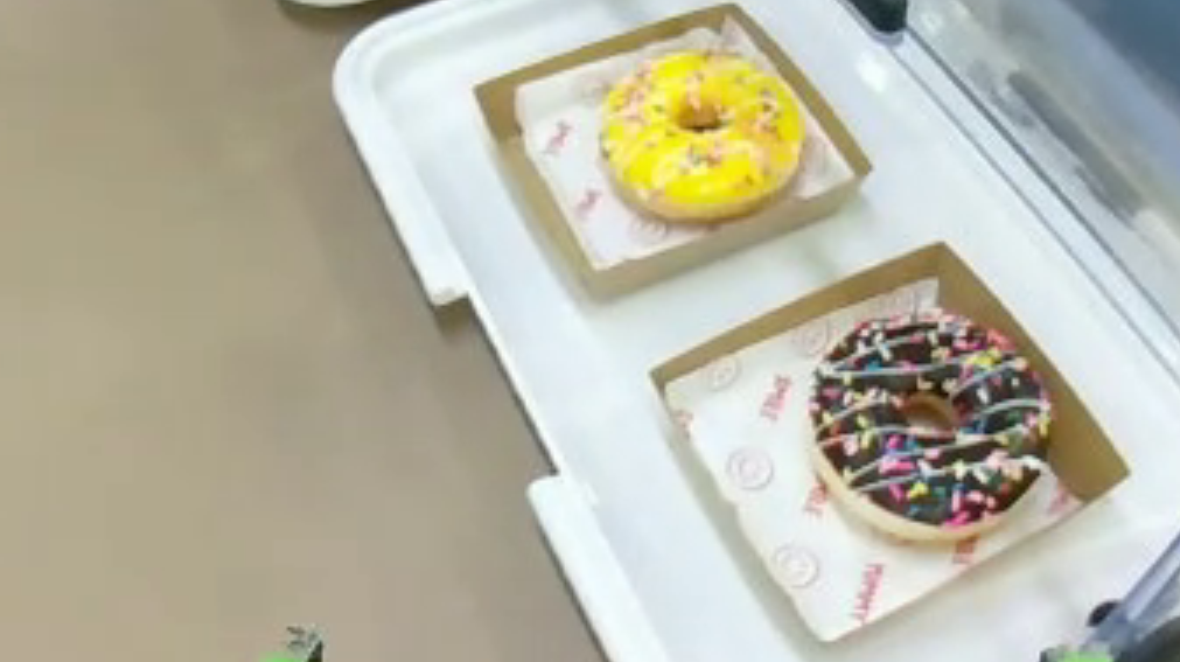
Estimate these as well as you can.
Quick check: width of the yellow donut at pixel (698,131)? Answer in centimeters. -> 8.8
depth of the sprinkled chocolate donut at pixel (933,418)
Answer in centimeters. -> 45.9
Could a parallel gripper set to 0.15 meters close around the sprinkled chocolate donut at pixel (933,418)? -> yes
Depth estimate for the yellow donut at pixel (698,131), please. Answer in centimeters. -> 56.6
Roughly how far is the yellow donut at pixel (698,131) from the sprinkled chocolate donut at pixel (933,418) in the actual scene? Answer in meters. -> 0.181
